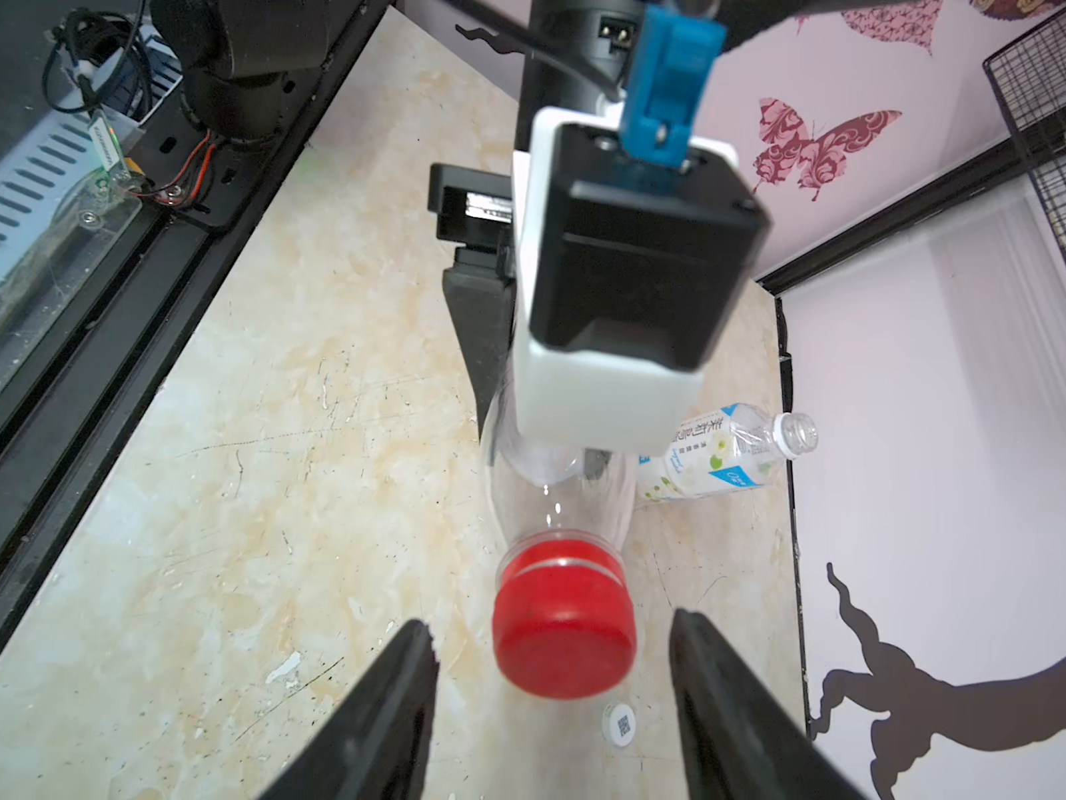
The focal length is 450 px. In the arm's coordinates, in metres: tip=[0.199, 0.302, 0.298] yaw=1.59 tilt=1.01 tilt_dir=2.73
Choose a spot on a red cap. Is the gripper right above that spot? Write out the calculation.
Red cap: pixel (563, 638)
Spot straight below the gripper: (556, 640)
Offset right in the image ≈ -0.002 m
Offset up in the image ≈ 0.001 m
Image right, in the arm's axes = (cos(yaw), sin(yaw)) = (cos(1.59), sin(1.59)) = (-0.019, 1.000)
Image up, in the arm's axes = (-sin(yaw), cos(yaw)) = (-1.000, -0.019)
Move = offset right * image right + offset up * image up = -0.002 * (-0.019, 1.000) + 0.001 * (-1.000, -0.019) = (-0.001, -0.002) m
New position = tip + move = (0.199, 0.302) + (-0.001, -0.002) = (0.198, 0.300) m
Length of the move = sqrt((-0.001)^2 + (-0.002)^2) = 0.002 m
Lined up (within 0.02 m)? 0.002 < 0.02, so yes
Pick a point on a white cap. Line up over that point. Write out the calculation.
White cap: pixel (620, 725)
Spot straight below the gripper: (556, 640)
Offset right in the image ≈ 0.253 m
Offset up in the image ≈ -0.091 m
Image right, in the arm's axes = (cos(yaw), sin(yaw)) = (cos(1.59), sin(1.59)) = (-0.019, 1.000)
Image up, in the arm's axes = (-sin(yaw), cos(yaw)) = (-1.000, -0.019)
Move = offset right * image right + offset up * image up = 0.253 * (-0.019, 1.000) + (-0.091) * (-1.000, -0.019) = (0.086, 0.255) m
New position = tip + move = (0.199, 0.302) + (0.086, 0.255) = (0.285, 0.557) m
Length of the move = sqrt(0.086^2 + 0.255^2) = 0.269 m
Lined up before the move (within 0.02 m)? 0.269 >= 0.02, so no
